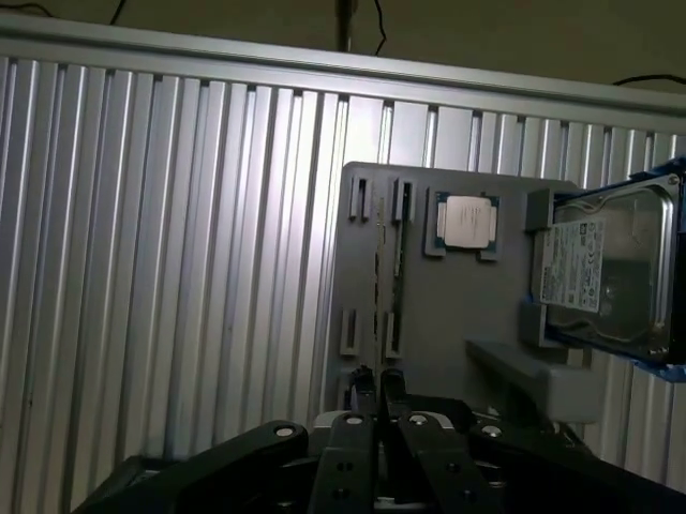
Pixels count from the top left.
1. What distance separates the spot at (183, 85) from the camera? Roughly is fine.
Around 36 centimeters
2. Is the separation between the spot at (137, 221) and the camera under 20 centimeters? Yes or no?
No
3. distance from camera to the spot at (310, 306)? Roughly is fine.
Around 36 centimeters
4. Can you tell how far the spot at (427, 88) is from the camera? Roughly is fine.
Around 37 centimeters
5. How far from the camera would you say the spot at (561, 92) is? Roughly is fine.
Around 37 centimeters
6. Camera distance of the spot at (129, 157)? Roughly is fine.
Around 36 centimeters
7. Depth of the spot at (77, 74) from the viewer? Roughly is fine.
Around 35 centimeters
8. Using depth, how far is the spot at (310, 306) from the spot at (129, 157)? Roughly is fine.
Around 20 centimeters
